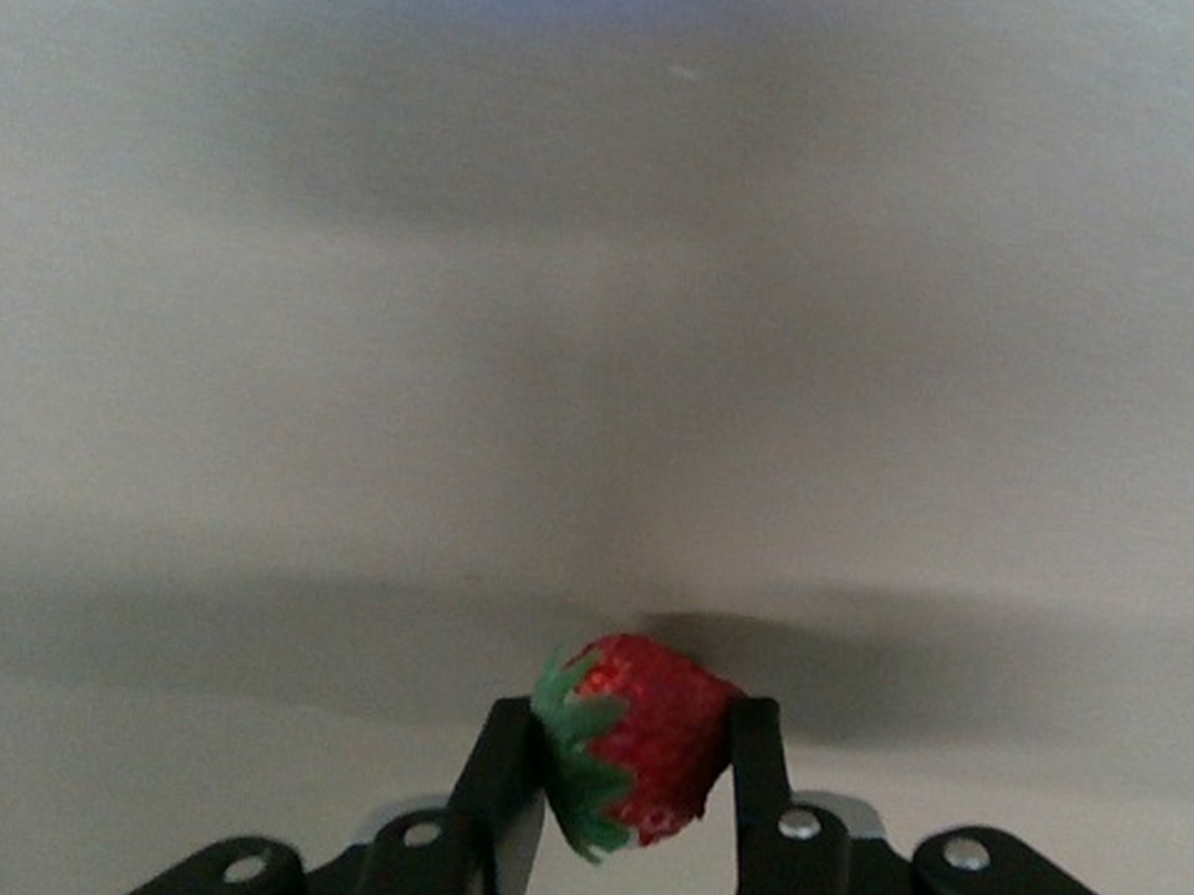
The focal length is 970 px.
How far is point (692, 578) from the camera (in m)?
0.155
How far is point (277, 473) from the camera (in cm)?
15.6
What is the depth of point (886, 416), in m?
0.139
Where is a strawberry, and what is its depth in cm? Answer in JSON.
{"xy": [630, 714], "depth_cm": 14.1}
